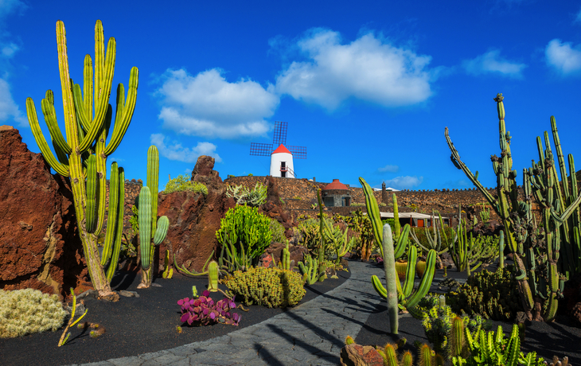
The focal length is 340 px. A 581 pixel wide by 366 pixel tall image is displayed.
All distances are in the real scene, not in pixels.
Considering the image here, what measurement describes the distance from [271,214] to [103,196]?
924cm

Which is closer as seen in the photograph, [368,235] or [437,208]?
[368,235]

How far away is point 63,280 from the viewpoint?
18.0 ft

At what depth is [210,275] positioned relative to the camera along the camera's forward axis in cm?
661

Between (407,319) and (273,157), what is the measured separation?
42815mm

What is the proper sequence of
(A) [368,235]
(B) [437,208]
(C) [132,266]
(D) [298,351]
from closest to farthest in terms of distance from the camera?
(D) [298,351]
(C) [132,266]
(A) [368,235]
(B) [437,208]

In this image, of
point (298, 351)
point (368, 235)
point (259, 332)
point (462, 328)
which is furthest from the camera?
point (368, 235)

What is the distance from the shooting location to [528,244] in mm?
4281

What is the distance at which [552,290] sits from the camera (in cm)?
423

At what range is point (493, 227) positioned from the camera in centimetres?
1395

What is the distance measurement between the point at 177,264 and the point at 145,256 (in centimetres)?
190

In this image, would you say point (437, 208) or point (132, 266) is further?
point (437, 208)

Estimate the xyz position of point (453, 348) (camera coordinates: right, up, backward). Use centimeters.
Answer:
(128, -131, -268)

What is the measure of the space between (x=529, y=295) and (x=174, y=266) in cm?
714

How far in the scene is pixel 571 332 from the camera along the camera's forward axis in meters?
4.03

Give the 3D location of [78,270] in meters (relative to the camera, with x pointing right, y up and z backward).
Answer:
(-3.67, -1.52, -5.90)

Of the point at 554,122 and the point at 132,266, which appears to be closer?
the point at 554,122

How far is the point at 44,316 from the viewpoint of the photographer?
4.08 metres

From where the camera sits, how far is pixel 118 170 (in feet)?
20.2

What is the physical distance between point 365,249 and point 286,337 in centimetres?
1088

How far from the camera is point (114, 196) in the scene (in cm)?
568

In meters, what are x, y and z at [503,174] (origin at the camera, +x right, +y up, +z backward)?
(2.68, 0.11, -4.29)

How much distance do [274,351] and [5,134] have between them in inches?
191
